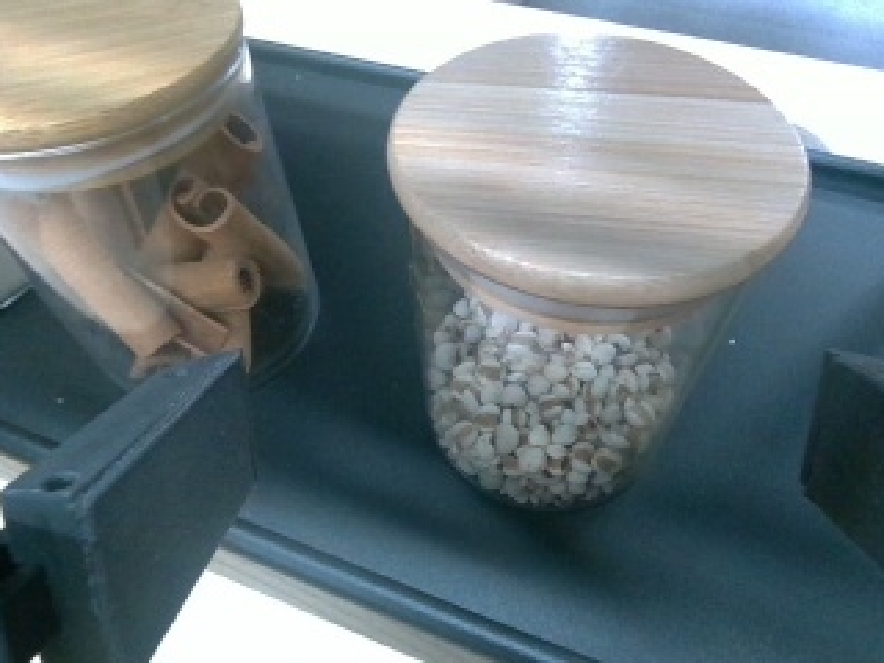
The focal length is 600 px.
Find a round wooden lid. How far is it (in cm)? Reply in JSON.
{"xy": [598, 167], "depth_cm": 9.3}
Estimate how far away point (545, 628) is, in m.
0.13
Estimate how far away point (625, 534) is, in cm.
14.4
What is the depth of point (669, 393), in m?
0.12
